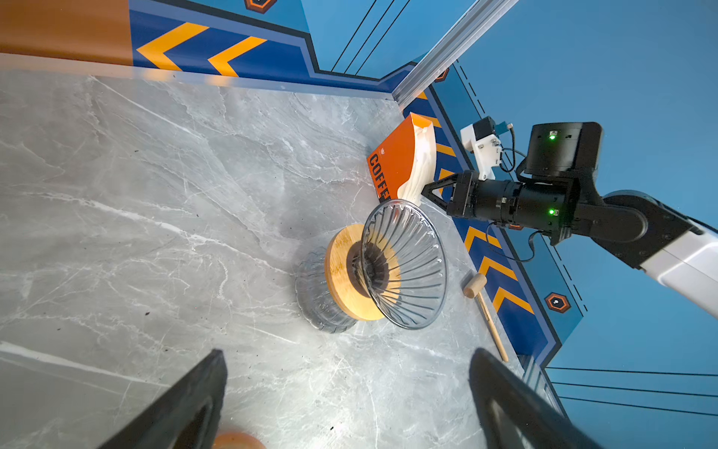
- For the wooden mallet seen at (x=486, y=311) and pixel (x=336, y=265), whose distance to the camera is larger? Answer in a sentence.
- Of the pair the wooden mallet seen at (x=486, y=311) and pixel (x=336, y=265), the one farther out is the wooden mallet seen at (x=486, y=311).
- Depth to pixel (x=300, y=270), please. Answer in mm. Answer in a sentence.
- Along the camera's viewing axis, pixel (x=300, y=270) is 333 mm out.
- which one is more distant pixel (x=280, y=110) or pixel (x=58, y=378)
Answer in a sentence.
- Of the two, pixel (x=280, y=110) and pixel (x=58, y=378), the farther is pixel (x=280, y=110).
